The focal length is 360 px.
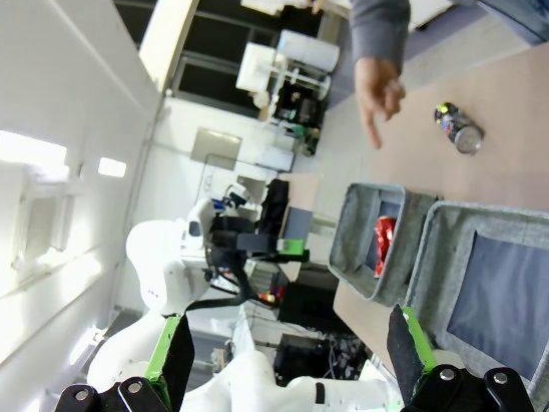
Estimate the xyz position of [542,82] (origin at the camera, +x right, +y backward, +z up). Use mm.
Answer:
(391, -414, 184)

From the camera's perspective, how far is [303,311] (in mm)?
1881

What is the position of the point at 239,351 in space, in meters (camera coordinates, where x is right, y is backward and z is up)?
(-0.223, -2.290, -0.953)

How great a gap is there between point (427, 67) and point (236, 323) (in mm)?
2334

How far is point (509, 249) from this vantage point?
1.416 feet

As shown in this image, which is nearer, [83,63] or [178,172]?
[83,63]

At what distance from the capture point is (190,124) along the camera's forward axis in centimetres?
531.5

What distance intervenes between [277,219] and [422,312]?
6.436 ft

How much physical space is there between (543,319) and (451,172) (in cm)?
34.1

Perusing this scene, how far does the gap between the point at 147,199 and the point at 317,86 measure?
3.016m

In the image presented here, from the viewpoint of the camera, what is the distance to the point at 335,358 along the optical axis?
2.587 m

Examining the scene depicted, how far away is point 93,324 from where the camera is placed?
4.186m

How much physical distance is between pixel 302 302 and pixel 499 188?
1.496 metres

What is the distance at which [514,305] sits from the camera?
15.63 inches

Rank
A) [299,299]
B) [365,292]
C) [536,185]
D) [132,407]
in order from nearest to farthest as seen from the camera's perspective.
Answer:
1. [132,407]
2. [536,185]
3. [365,292]
4. [299,299]

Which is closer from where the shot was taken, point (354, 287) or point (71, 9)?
point (354, 287)

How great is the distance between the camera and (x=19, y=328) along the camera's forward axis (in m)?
2.319

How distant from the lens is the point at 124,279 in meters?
5.221

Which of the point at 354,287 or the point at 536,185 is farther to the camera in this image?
the point at 354,287

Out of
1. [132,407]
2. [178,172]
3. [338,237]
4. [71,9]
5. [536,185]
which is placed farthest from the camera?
[178,172]

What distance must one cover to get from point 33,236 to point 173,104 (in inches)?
127.40

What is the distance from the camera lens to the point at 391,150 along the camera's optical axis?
2.922ft

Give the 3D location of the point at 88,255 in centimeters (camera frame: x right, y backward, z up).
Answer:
(-209.9, -378.6, -54.0)
